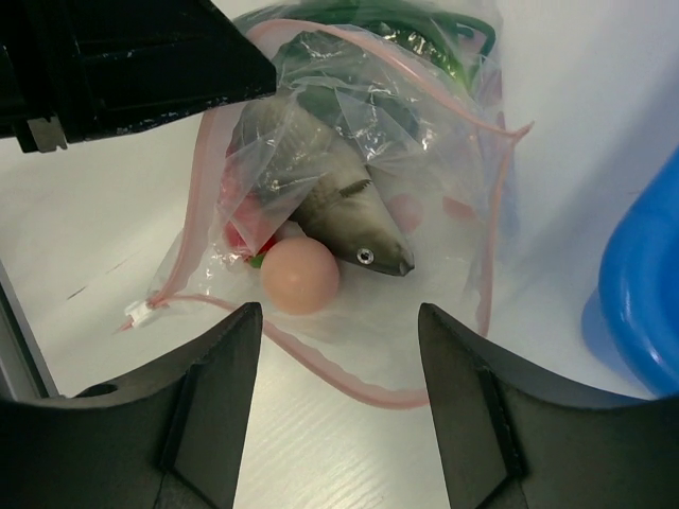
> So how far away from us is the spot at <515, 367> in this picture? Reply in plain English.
The camera sees the spot at <515, 367> at a depth of 3.5 in.
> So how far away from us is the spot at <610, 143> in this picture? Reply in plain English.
The camera sees the spot at <610, 143> at a depth of 10.9 in.
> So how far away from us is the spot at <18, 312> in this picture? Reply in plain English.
The camera sees the spot at <18, 312> at a depth of 12.2 in.
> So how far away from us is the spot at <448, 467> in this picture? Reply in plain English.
The camera sees the spot at <448, 467> at a depth of 4.4 in.
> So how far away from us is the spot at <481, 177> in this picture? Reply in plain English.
The camera sees the spot at <481, 177> at a depth of 10.7 in.
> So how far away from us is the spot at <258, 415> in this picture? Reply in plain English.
The camera sees the spot at <258, 415> at a depth of 10.3 in.
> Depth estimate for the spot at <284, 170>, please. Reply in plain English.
In this image, the depth of the spot at <284, 170> is roughly 8.9 in.
